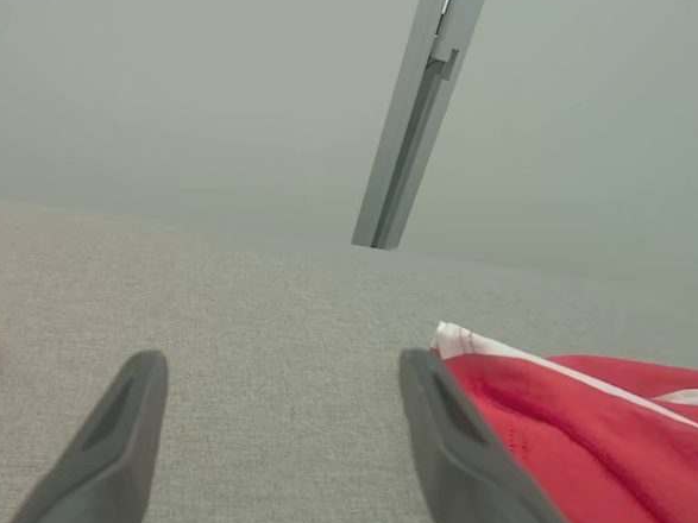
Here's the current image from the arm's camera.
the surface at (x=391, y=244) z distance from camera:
808mm
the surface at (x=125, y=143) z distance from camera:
675mm
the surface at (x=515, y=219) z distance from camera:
829mm
